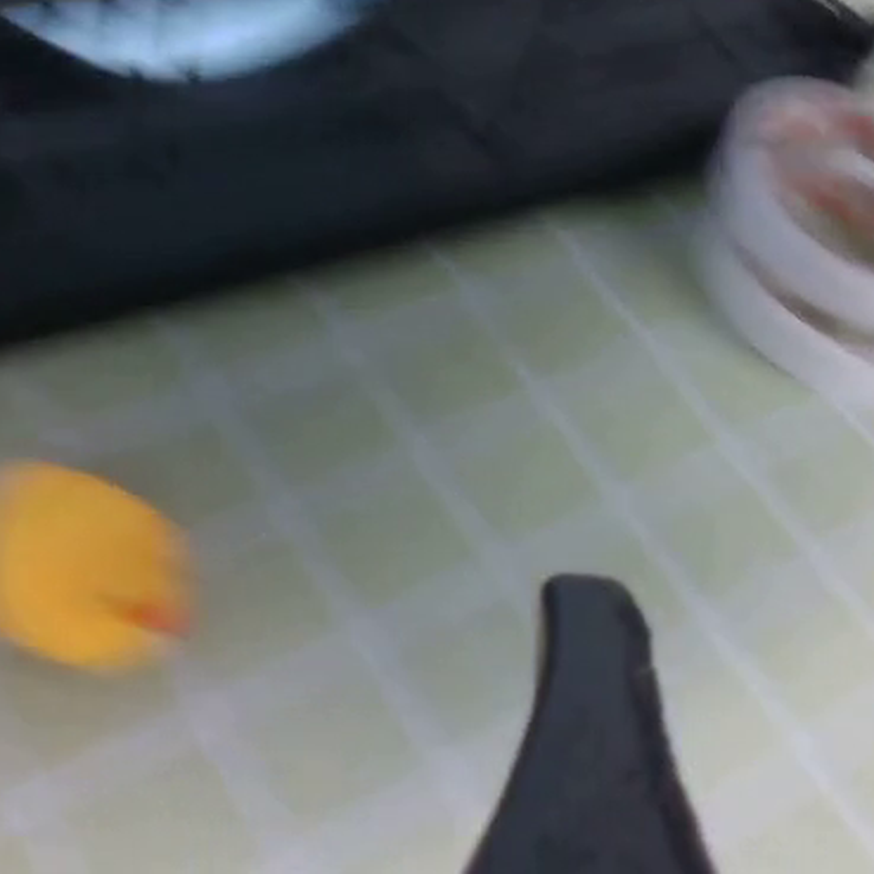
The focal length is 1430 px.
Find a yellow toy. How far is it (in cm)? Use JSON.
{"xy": [72, 562], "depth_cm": 34.0}
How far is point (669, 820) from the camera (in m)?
0.08
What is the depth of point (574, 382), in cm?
45.6
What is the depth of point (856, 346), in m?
0.48
